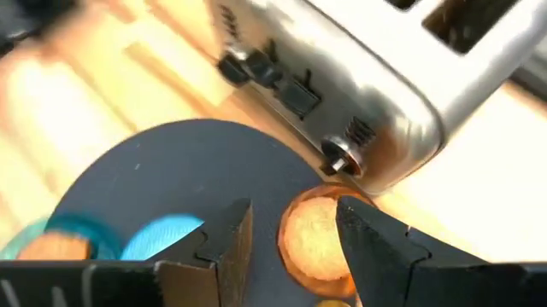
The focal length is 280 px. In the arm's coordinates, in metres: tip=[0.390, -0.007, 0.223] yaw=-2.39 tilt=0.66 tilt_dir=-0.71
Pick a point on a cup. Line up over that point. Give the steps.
Cup: pixel (315, 239)
Where the gripper would land: (296, 223)
Error right in the image ≈ 0.017 m
Error up in the image ≈ -0.013 m
Image right, in the arm's axes = (cos(yaw), sin(yaw)) = (cos(-2.39), sin(-2.39)) = (-0.731, -0.683)
Image up, in the arm's axes = (-sin(yaw), cos(yaw)) = (0.683, -0.731)
Move = error right × image right + error up × image up = 0.017 × (-0.731, -0.683) + (-0.013) × (0.683, -0.731) = (-0.021, -0.002) m
New position = tip + move = (0.390, -0.007) + (-0.021, -0.002) = (0.369, -0.009) m
Length of the move = √((-0.021)² + (-0.002)²) = 0.021 m
Lined up already (within 0.02 m)? 0.021 ≥ 0.02, so no
